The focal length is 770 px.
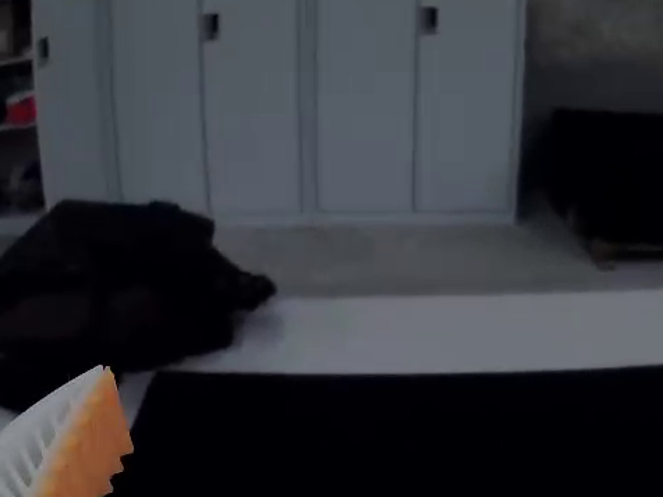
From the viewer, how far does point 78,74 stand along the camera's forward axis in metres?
3.222

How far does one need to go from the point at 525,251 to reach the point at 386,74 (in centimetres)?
100.2

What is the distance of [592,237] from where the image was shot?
3.202 metres

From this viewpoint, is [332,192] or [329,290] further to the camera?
[332,192]

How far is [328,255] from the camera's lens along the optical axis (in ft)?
10.865

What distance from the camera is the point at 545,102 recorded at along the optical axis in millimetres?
3845

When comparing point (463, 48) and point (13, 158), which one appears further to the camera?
point (13, 158)

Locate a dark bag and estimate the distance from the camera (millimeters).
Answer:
(103, 284), 908 millimeters

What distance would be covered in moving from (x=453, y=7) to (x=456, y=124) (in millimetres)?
545

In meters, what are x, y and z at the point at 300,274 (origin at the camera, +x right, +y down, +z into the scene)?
(-0.128, 0.107, 3.119)

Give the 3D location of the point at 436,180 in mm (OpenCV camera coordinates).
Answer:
(484, -316, 3524)

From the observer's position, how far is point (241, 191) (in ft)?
11.798

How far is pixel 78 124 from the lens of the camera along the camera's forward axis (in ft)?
10.779

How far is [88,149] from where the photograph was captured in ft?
11.074

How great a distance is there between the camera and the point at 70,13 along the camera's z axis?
3.069 metres

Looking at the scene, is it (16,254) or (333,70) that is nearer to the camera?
(16,254)

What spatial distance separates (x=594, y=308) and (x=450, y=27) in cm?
239.5

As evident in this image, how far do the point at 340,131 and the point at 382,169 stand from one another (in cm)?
26.3
